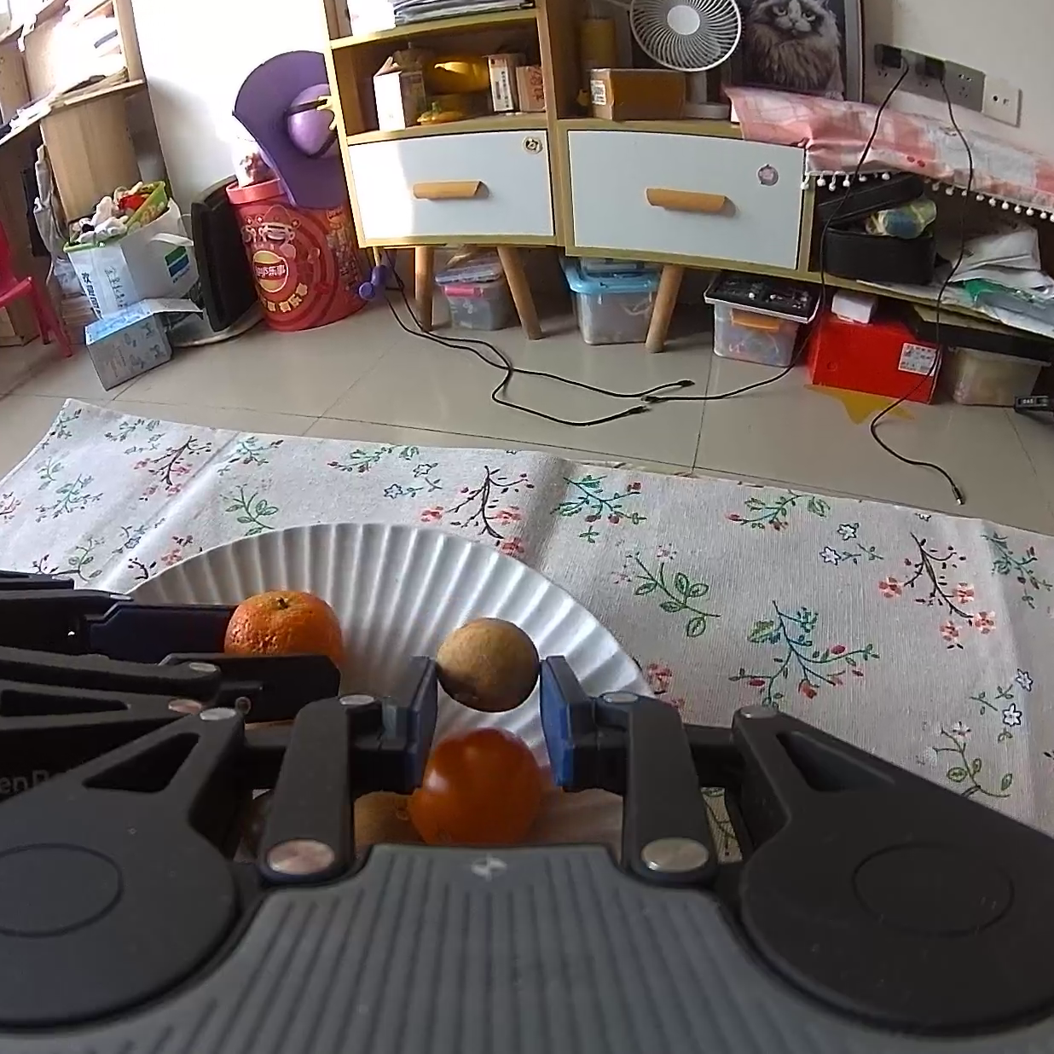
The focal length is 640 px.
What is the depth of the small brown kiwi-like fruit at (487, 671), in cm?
14.3
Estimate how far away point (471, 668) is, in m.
0.134
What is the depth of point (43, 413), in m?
1.226
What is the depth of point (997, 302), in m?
0.684
